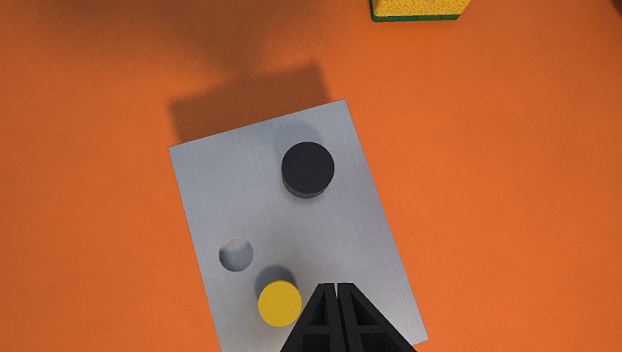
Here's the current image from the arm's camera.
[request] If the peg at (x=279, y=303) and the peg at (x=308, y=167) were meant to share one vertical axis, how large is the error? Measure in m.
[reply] 0.065 metres.
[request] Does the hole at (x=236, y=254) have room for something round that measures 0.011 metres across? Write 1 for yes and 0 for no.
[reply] 1
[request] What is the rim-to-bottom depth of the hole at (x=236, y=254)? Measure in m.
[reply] 0.012 metres.
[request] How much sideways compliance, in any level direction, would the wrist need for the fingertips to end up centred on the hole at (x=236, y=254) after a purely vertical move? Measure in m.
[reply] 0.040 metres.
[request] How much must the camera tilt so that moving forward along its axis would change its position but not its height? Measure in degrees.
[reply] 78°.
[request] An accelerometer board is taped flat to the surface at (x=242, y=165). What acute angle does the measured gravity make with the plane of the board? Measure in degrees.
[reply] 90°.
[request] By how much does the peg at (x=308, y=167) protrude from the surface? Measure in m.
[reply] 0.017 metres.
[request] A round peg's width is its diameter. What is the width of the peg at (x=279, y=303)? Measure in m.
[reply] 0.020 metres.
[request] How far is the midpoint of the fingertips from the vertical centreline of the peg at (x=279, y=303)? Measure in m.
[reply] 0.019 metres.
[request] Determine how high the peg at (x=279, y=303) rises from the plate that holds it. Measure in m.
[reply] 0.009 metres.
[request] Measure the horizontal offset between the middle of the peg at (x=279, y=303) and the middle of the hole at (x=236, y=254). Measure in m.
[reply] 0.032 metres.
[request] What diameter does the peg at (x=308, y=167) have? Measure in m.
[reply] 0.026 metres.
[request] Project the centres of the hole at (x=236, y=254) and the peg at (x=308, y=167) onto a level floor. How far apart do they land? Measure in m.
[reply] 0.054 metres.
